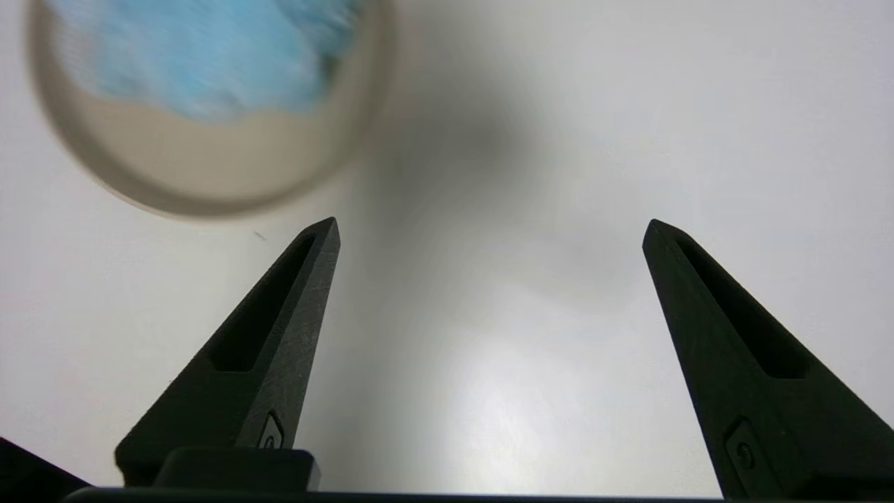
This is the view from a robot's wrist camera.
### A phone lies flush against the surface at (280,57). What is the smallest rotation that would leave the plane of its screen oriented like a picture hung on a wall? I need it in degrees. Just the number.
88

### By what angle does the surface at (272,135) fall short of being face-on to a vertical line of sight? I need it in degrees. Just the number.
1

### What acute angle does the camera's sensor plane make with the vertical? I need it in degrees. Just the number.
89

